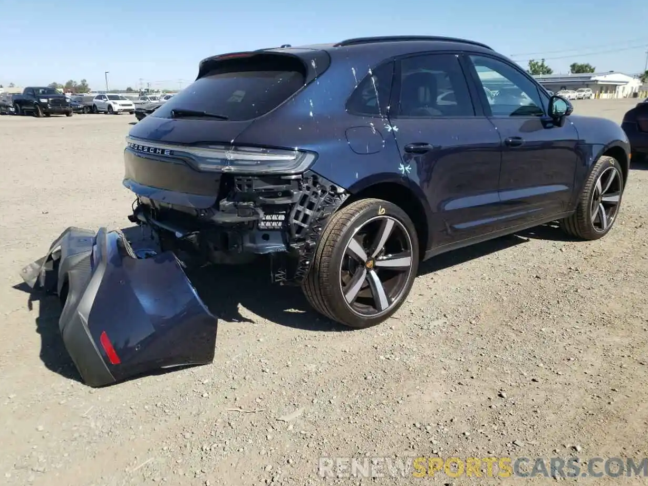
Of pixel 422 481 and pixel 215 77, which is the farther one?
pixel 215 77

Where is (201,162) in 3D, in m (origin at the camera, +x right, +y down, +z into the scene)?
(-0.70, -0.46, 3.03)

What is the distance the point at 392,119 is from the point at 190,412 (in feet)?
7.04

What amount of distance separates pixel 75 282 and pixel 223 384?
106 centimetres

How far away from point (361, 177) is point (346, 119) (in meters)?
0.37

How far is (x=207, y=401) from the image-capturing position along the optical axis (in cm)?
276

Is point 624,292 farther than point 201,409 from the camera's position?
Yes

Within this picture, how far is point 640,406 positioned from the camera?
8.79ft

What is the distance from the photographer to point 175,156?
3.19 meters

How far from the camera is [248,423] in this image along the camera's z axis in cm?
259

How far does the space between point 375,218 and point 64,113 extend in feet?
107

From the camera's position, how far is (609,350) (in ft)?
10.6

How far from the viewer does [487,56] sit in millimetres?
4291

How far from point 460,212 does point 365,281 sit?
963mm

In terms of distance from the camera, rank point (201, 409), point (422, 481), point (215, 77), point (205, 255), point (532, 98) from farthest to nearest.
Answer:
point (532, 98)
point (215, 77)
point (205, 255)
point (201, 409)
point (422, 481)

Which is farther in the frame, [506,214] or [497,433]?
[506,214]

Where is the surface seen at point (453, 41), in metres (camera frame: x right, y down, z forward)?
(1.02, -1.59, 4.19)

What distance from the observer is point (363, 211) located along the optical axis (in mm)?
3264

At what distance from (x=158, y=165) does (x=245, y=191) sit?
0.80 metres

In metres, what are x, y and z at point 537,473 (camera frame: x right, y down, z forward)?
(0.90, 0.97, 2.24)

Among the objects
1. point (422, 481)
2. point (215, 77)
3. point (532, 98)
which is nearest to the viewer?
point (422, 481)

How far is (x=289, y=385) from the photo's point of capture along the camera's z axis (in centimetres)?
292

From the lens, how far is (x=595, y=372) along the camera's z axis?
2984 mm
